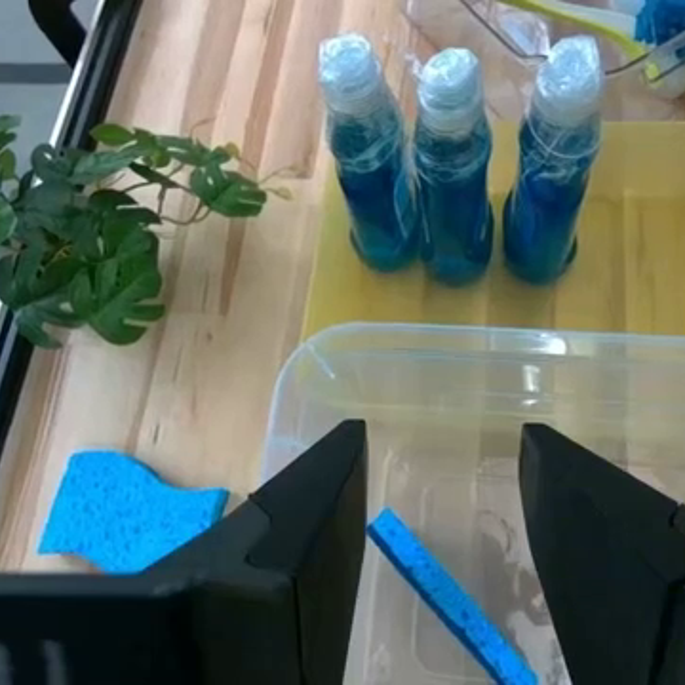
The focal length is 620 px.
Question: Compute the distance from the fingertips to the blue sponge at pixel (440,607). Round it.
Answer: 20 cm

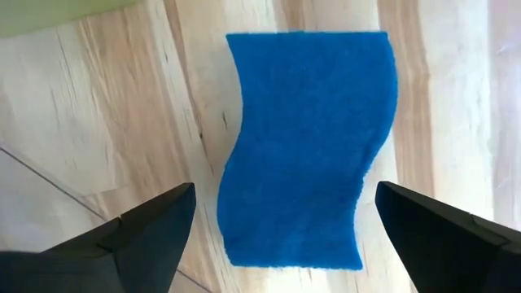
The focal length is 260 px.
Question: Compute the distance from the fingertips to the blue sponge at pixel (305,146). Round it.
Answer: 2 cm

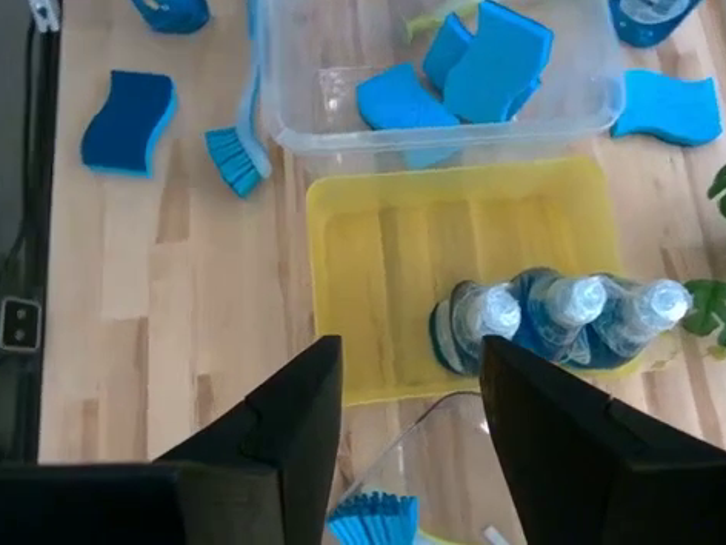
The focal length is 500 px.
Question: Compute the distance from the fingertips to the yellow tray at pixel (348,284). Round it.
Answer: 36 cm

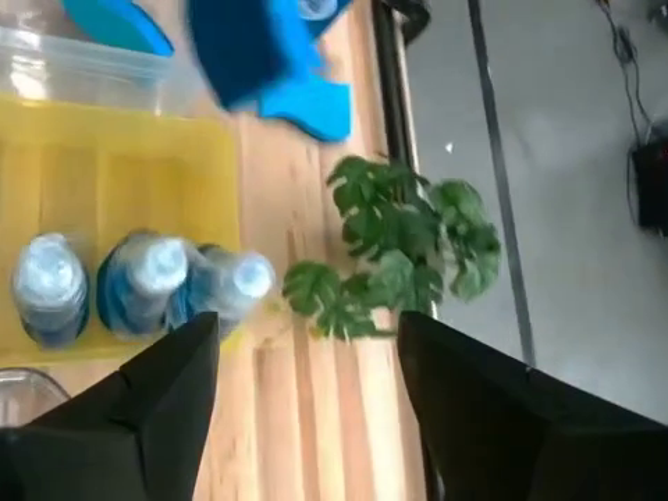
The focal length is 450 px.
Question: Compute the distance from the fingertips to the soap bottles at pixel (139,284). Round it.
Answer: 14 cm

